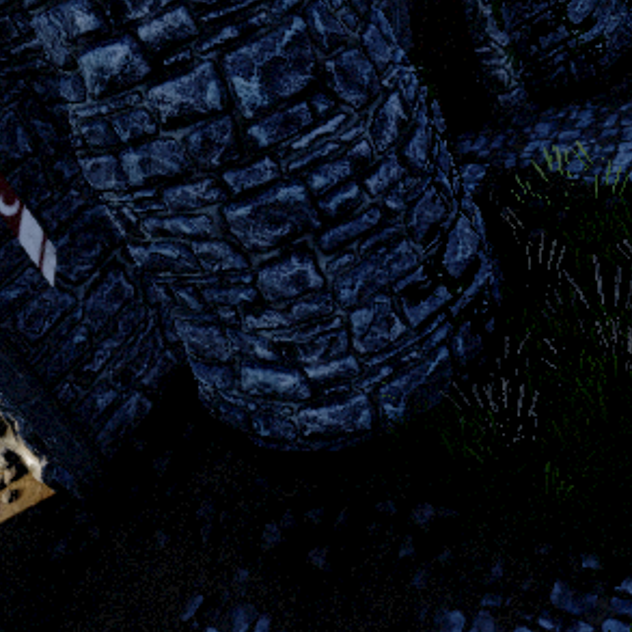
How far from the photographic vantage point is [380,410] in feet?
27.3

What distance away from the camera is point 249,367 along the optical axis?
8623 millimetres

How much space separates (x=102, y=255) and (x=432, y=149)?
4729mm

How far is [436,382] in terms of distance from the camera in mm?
8474

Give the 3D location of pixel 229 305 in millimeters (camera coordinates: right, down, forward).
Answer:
(-1037, -160, 7945)

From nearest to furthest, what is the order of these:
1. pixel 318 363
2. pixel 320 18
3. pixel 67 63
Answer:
pixel 320 18 < pixel 67 63 < pixel 318 363

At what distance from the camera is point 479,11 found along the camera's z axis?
11.7 m

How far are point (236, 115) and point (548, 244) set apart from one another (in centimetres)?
544

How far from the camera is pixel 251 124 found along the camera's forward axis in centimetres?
639

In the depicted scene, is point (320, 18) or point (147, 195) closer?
point (320, 18)

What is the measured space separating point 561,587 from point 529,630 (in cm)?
48

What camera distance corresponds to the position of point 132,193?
754 centimetres

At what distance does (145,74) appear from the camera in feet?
20.4

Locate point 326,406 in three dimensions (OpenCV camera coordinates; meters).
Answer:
(0.08, 1.02, 8.33)

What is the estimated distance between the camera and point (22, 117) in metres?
8.31

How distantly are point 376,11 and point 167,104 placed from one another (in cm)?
270

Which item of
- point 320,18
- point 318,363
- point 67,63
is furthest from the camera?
point 318,363

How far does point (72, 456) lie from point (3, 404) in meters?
1.47

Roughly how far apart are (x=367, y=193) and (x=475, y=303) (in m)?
2.32

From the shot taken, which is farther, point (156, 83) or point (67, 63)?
point (67, 63)

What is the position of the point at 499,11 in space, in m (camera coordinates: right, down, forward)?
(3.04, -5.19, 11.64)

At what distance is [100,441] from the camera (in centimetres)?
976
